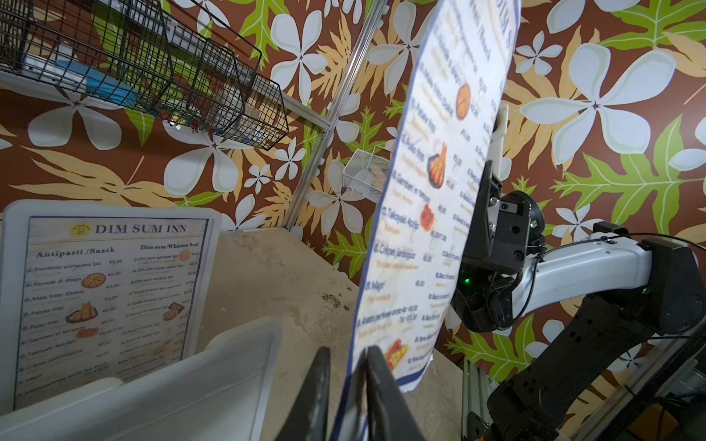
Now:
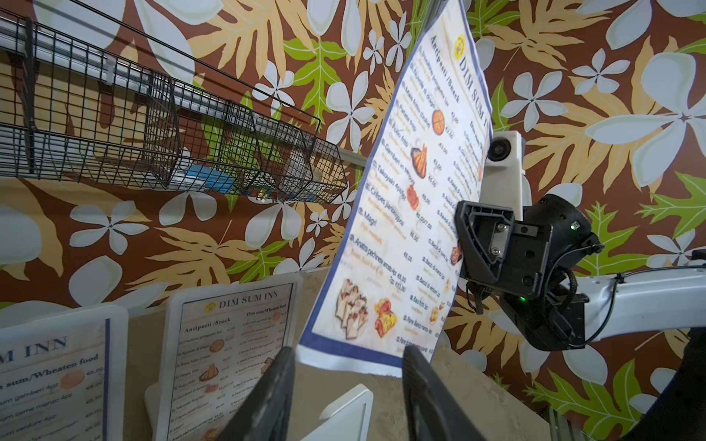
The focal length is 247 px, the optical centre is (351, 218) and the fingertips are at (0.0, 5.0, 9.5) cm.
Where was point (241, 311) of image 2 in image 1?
[132, 242]
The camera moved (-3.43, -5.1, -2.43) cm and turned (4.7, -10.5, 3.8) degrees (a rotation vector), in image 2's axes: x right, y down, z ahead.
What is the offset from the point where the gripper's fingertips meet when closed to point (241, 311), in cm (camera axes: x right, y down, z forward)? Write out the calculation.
In image 1: (132, 242)
Lens distortion: small, but non-square pixels can throw off triangulation
Depth ~ 30.9 cm
Right of the camera ~ -13.7 cm
Down from the camera ~ 11.0 cm
From the fingertips = (right, down, depth) - fingertips = (-13.7, 11.0, 30.9) - (0.0, 5.0, 9.5) = (-13.7, 6.0, 21.4) cm
Between the fingers? no
